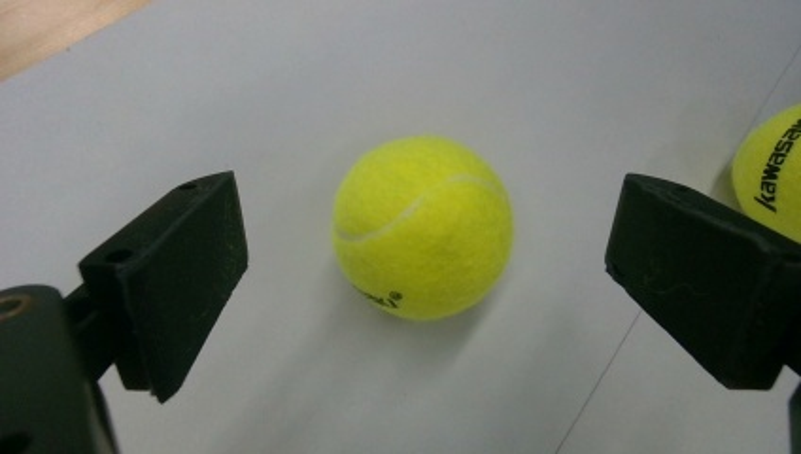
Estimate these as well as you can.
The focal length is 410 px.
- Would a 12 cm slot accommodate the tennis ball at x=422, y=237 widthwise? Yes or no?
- yes
